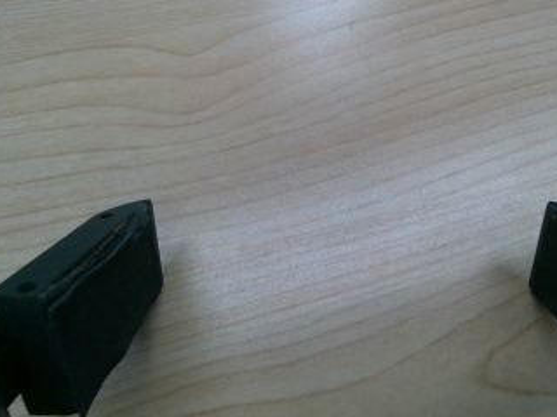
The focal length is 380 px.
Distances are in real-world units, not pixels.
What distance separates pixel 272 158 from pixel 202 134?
0.02 meters

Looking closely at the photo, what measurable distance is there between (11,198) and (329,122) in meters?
0.09

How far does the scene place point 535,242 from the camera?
95 mm

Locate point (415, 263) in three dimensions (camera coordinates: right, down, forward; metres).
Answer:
(0.035, 0.014, 0.095)

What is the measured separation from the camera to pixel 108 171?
0.373 feet

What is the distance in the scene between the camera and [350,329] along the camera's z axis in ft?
0.30

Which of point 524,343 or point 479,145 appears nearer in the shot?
point 524,343

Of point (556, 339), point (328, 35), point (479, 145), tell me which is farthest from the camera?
point (328, 35)

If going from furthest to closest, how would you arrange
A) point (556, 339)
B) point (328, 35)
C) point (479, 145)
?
point (328, 35) > point (479, 145) > point (556, 339)

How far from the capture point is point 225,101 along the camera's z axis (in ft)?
0.40

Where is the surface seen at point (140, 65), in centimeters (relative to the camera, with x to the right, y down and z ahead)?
(-4.6, -4.8, 13.0)

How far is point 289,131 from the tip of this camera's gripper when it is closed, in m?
0.03

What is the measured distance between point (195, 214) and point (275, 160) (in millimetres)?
27

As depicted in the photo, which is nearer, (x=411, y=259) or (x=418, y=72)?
(x=411, y=259)

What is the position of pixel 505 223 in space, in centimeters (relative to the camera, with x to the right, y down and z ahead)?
(6.2, 0.4, 9.8)

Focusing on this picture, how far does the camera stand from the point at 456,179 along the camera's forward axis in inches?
4.10

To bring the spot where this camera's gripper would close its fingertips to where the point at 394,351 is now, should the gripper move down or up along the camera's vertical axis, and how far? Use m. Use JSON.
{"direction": "down", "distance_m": 0.032}

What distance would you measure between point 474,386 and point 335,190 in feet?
0.19

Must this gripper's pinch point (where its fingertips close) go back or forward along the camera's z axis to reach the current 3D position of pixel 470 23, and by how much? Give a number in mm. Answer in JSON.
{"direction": "forward", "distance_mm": 18}

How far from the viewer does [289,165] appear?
11.0cm

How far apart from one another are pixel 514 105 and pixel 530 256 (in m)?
0.05

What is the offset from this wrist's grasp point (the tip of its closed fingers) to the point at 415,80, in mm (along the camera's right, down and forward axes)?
(26, -44, 9)

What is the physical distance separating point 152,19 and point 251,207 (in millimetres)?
85

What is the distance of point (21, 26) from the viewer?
5.58 inches

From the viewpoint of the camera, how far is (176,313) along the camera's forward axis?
0.313ft

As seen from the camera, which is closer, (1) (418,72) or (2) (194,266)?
(2) (194,266)

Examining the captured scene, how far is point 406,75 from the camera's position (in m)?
0.12
